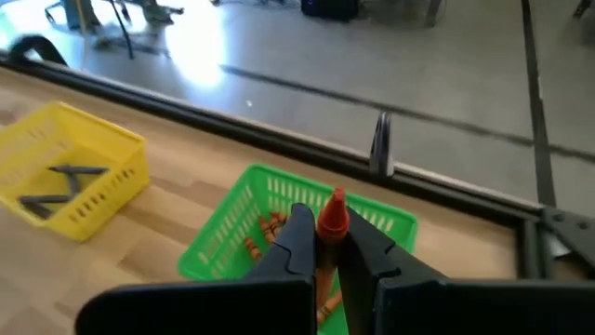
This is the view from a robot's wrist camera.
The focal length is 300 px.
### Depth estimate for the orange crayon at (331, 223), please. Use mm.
81 mm.

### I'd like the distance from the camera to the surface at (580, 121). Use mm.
1768 mm.

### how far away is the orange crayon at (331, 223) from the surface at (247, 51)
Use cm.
250.2 cm.

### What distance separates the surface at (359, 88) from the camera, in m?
2.015 m.

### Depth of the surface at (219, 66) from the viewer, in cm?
222.0 cm.

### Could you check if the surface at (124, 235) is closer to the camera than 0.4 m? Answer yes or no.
Yes.

